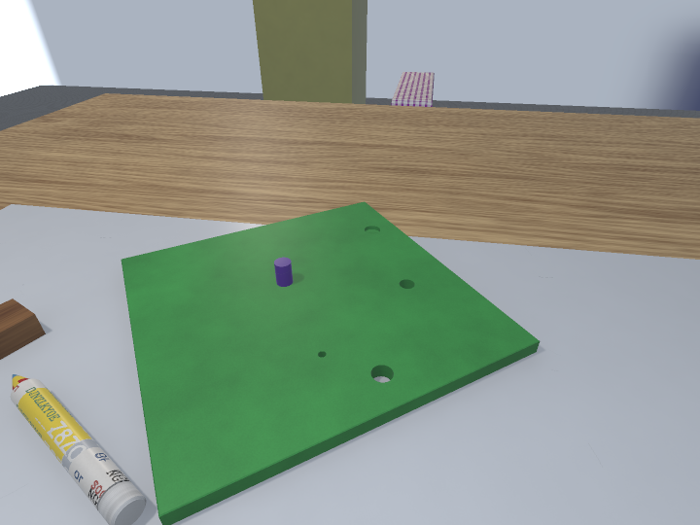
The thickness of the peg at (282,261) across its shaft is 1.2 cm.
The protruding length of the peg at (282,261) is 1.7 cm.
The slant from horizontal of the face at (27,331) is 90 deg.
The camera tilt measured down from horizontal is 34 deg.
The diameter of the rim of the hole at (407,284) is 1.1 cm.
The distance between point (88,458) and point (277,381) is 9.1 cm.
